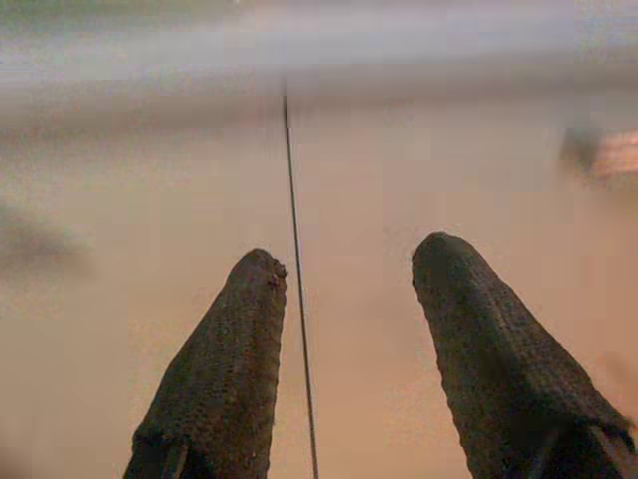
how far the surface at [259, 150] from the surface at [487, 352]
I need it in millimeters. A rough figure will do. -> About 211 millimetres.
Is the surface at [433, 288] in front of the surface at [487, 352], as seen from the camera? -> No.
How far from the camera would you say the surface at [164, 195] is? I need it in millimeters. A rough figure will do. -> About 261 millimetres.
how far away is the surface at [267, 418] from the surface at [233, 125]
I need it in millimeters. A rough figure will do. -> About 196 millimetres.
